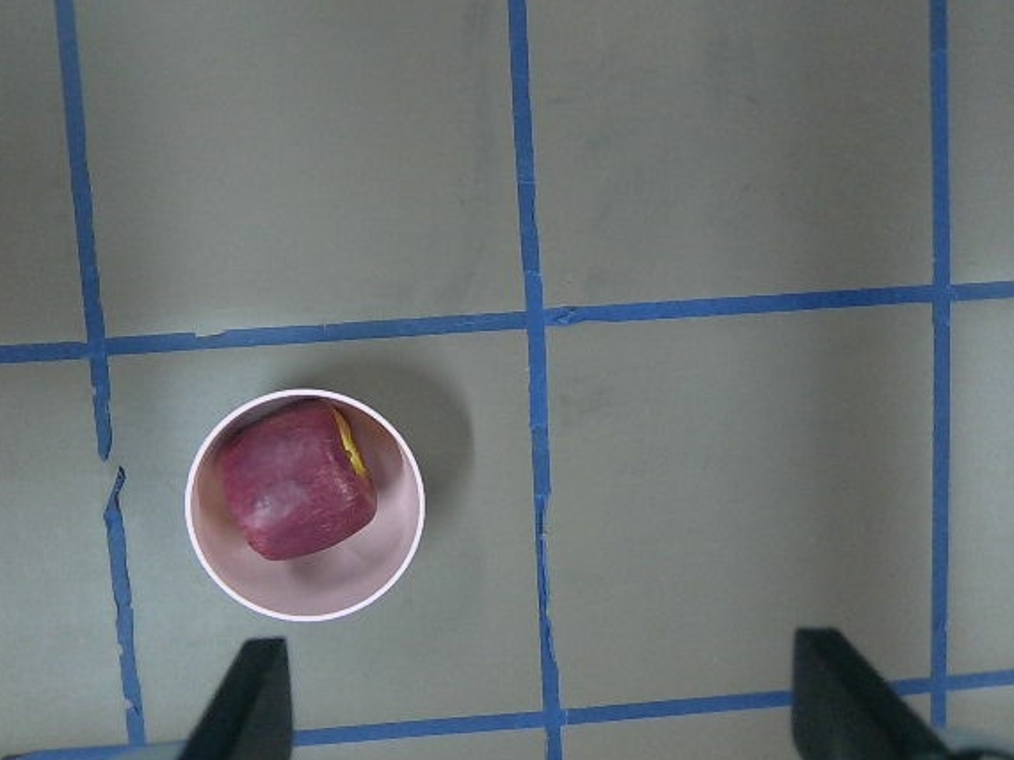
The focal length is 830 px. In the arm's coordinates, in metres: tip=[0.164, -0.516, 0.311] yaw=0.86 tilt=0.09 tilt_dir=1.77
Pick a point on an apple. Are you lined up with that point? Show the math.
Apple: pixel (296, 477)
Spot straight below the gripper: (472, 437)
Gap right in the picture ≈ -0.089 m
Gap up in the picture ≈ -0.009 m
Picture right, in the arm's axes = (cos(yaw), sin(yaw)) = (cos(0.86), sin(0.86)) = (0.652, 0.758)
Picture up, in the arm's axes = (-sin(yaw), cos(yaw)) = (-0.758, 0.652)
Move = gap right · picture right + gap up · picture up = -0.089 · (0.652, 0.758) + (-0.009) · (-0.758, 0.652) = (-0.051, -0.073) m
Target = tip + move = (0.164, -0.516) + (-0.051, -0.073) = (0.113, -0.589) m
Length of the move = √((-0.051)² + (-0.073)²) = 0.089 m
Lined up (within 0.02 m)? 0.089 ≥ 0.02, so no
